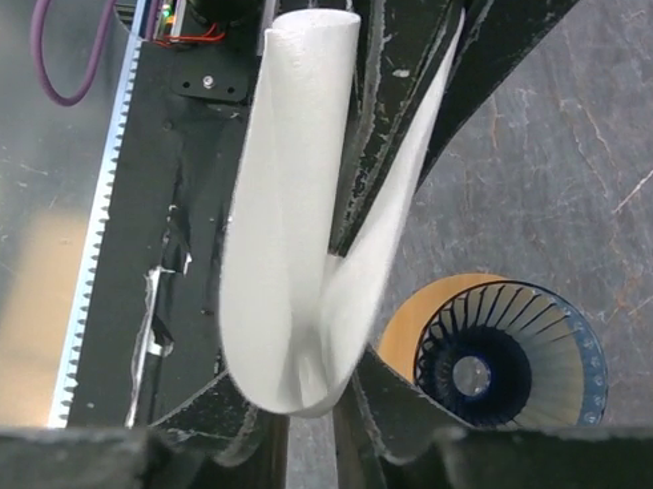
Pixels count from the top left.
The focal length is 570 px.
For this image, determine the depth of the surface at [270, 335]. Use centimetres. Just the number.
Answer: 9.1
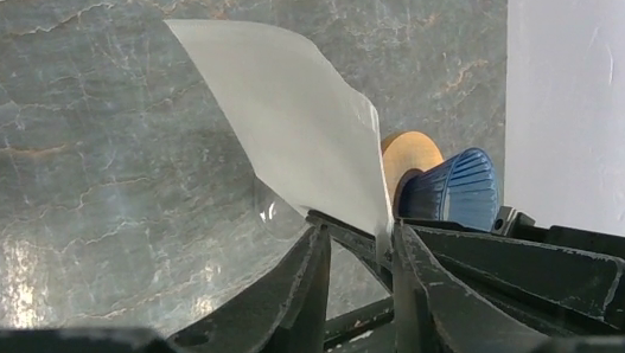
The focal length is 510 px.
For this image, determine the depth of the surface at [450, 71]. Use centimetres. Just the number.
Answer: 73.9
